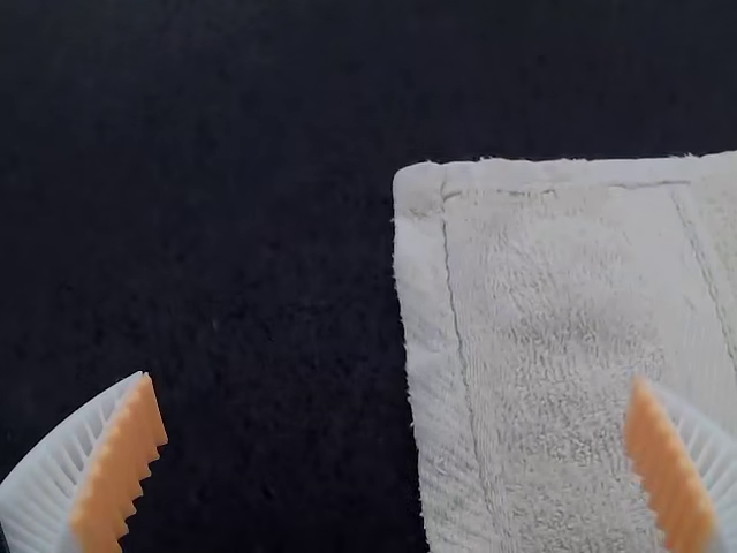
Prompt: Find the depth of the surface at column 662, row 134. (Unit: centimeters) No need to be exact.
Response: 18 cm from the camera.

Prompt: Does the surface at column 131, row 360 appear closer to the camera than the surface at column 708, row 148 in this picture?
Response: Yes.

Prompt: Quick one: the surface at column 659, row 32 nearer the lens than the surface at column 354, row 171?
Response: No.

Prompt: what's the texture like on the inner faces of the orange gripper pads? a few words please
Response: ridged, with jagged teeth

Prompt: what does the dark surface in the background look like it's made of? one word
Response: fabric

Prompt: Compare the depth of the surface at column 200, row 183 and the towel at pixel column 564, row 334. Which is farther?
Response: That would be the surface at column 200, row 183.

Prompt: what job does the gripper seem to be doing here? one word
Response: folding

